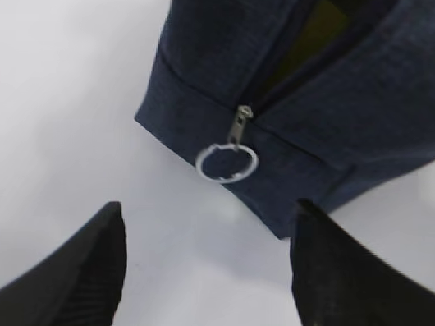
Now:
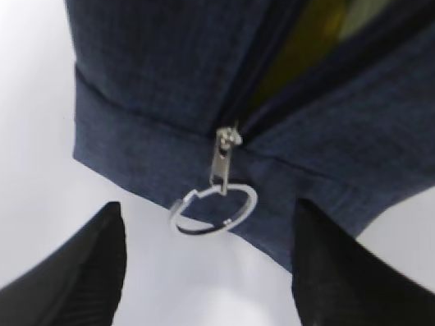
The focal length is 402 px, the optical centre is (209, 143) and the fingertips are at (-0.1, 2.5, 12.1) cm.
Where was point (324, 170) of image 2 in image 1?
[302, 145]
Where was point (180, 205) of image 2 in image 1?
[206, 151]
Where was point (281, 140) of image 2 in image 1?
[276, 120]
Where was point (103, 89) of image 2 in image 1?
[175, 68]
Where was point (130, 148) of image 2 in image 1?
[181, 111]
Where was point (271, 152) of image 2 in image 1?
[270, 128]
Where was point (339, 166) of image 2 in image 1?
[310, 141]
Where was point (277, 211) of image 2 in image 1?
[270, 174]
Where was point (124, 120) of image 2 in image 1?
[183, 91]
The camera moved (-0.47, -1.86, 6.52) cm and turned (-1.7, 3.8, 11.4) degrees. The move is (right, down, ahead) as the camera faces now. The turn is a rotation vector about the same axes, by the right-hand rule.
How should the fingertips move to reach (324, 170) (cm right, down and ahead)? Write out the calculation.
Match in image 1: (302, 145)
Lens distortion: small
Without the rotation = (302, 145) rotated by (1.7, -3.8, -11.4) degrees = (272, 118)
Parallax in x = 272 − 324 = -52 px
Pixels from centre = 272 − 209 = 63 px
Depth = (focal length × move right − pixels from centre × move ahead) ÷ parallax = (402 × (-0.47) − 63 × 6.52) ÷ (-52) = (-188.94 − 410.76) ÷ (-52) = -599.7 ÷ (-52) = 11.5 cm
Right of the camera = (x − centre x) × depth ÷ focal length = (324 − 209) × 11.5 ÷ 402 = 3.3 cm
Down from the camera = (y − centre y) × depth ÷ focal length = (170 − 143) × 11.5 ÷ 402 = 0.8 cm
Offset = (right, down, depth) − fingertips = (3.3, 0.8, 11.5) − (-0.1, 2.5, 12.1) = (3.4, -1.7, -0.6) cm
Between the fingers? no
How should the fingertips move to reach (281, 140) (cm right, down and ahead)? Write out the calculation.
Match in image 1: (276, 120)
Lens distortion: small
Without the rotation = (276, 120) rotated by (1.7, -3.8, -11.4) degrees = (242, 98)
Parallax in y = 98 − 140 = -42 px
Pixels from centre = 98 − 143 = -45 px
Depth = (focal length × move down − pixels from centre × move ahead) ÷ parallax = (402 × (-1.86) − (-45) × 6.52) ÷ (-42) = (-747.72 − (-293.4)) ÷ (-42) = -454.32 ÷ (-42) = 10.8 cm
Right of the camera = (x − centre x) × depth ÷ focal length = (281 − 209) × 10.8 ÷ 402 = 1.9 cm
Down from the camera = (y − centre y) × depth ÷ focal length = (140 − 143) × 10.8 ÷ 402 = -0.1 cm
Offset = (right, down, depth) − fingertips = (1.9, -0.1, 10.8) − (-0.1, 2.5, 12.1) = (2.0, -2.6, -1.3) cm
Between the fingers? no
